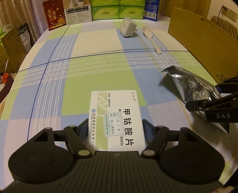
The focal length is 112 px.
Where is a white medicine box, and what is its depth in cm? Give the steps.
Position in the image: (119, 107)
Endpoints: (89, 119), (141, 121)
Apparent span = √((141 − 89)² + (121 − 119)²) = 52 px
Physical span ≈ 6.9 cm
Distance from the camera = focal length × physical span ÷ apparent span = 112 × 6.9 ÷ 52 = 14.9 cm
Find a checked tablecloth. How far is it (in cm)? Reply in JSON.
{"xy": [92, 69], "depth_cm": 24.4}
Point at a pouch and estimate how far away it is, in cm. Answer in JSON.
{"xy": [190, 82], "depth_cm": 16.3}
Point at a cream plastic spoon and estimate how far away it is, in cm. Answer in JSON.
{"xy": [150, 37], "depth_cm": 35.0}
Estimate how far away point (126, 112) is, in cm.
14.7
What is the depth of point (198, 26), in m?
0.23
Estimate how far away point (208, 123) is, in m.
0.16
